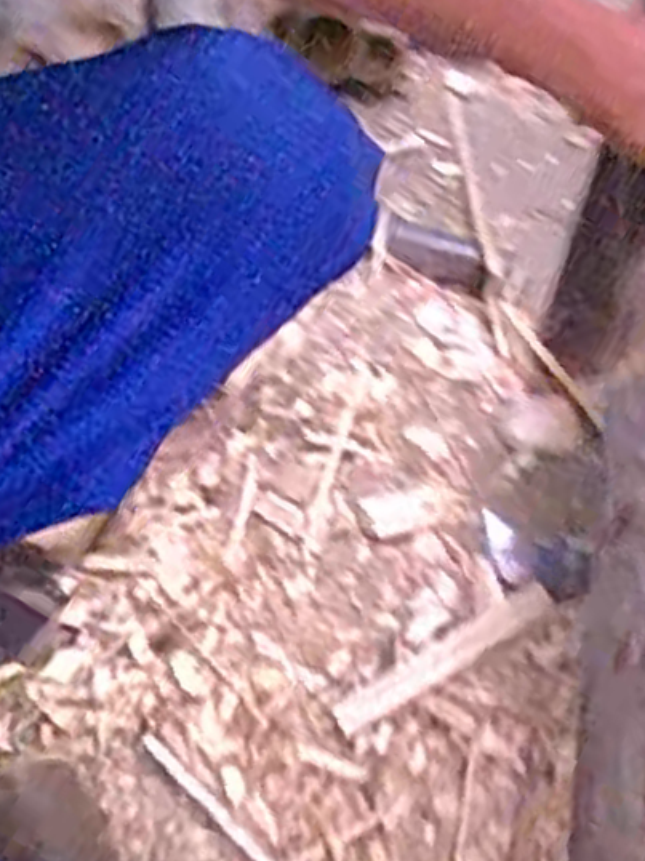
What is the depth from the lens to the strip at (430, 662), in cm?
74.1
